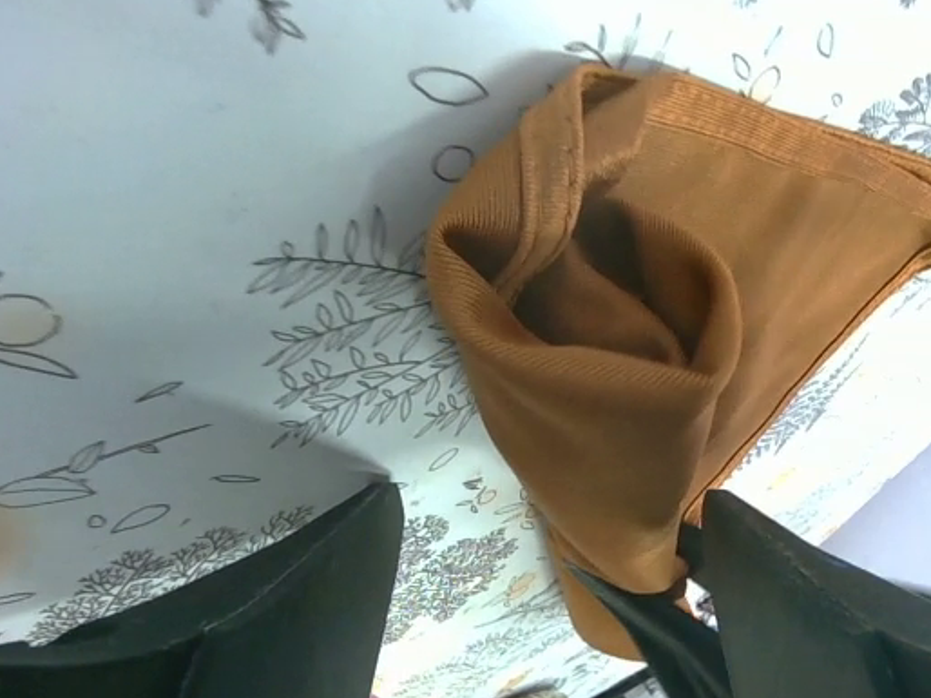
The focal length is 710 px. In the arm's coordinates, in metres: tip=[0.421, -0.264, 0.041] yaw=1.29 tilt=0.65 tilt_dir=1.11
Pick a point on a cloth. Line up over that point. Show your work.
Cloth: pixel (667, 247)
Spot straight below the gripper: (545, 499)
Gap right in the picture: about 0.029 m
Gap up in the picture: about 0.050 m
Picture right, in the arm's axes = (cos(yaw), sin(yaw)) = (cos(1.29), sin(1.29)) = (0.277, 0.961)
Picture up, in the arm's axes = (-sin(yaw), cos(yaw)) = (-0.961, 0.277)
Move = gap right * picture right + gap up * picture up = 0.029 * (0.277, 0.961) + 0.050 * (-0.961, 0.277) = (-0.040, 0.042) m
New position = tip + move = (0.421, -0.264) + (-0.040, 0.042) = (0.381, -0.222) m
Distance to move = sqrt((-0.040)^2 + 0.042^2) = 0.058 m
Lined up already (within 0.02 m)? 0.058 >= 0.02, so no
